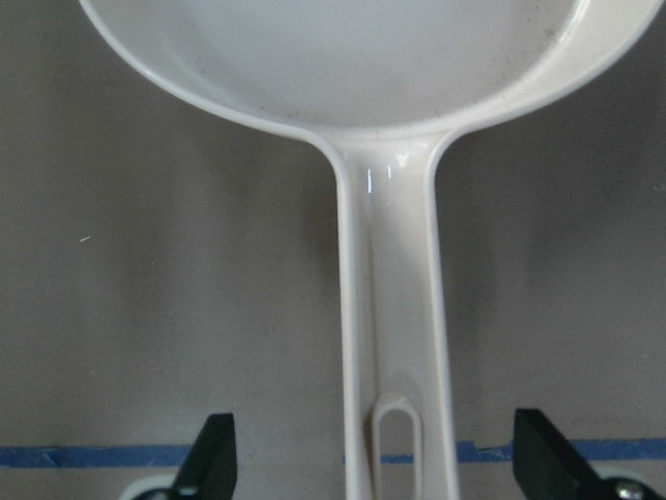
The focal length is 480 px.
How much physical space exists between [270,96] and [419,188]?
0.10 metres

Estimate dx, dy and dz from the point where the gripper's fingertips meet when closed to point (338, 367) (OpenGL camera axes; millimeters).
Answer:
(-10, 5, -59)

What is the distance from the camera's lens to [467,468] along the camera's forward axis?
0.22m

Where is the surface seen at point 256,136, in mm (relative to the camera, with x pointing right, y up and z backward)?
(-35, 50, -214)

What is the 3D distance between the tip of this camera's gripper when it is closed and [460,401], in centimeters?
7.5

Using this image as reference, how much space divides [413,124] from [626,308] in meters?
0.13

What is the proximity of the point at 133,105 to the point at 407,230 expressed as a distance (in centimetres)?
14.2

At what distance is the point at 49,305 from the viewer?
219mm

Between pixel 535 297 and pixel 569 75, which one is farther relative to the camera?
pixel 535 297

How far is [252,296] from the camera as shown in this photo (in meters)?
0.22

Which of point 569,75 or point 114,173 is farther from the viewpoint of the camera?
point 114,173

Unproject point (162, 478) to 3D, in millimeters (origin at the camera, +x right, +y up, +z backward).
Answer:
(-79, -105, -222)

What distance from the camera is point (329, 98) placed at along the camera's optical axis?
0.21 meters

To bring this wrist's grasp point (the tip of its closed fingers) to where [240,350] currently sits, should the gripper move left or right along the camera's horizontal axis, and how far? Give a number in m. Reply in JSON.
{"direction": "left", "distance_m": 0.054}

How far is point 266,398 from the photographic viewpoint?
22.0cm

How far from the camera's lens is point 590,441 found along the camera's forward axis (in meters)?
0.22

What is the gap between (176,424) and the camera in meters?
0.22

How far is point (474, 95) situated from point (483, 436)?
0.500 feet

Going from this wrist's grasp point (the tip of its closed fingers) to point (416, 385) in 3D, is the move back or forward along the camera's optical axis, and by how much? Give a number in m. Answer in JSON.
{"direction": "back", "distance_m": 0.020}

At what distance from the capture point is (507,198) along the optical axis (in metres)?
0.21

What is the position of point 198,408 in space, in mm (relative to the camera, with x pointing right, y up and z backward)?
(-62, -72, -220)

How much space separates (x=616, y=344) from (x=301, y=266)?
0.479ft

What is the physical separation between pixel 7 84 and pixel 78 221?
0.223ft

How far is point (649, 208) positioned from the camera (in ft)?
0.70

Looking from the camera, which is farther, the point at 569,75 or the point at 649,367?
the point at 649,367
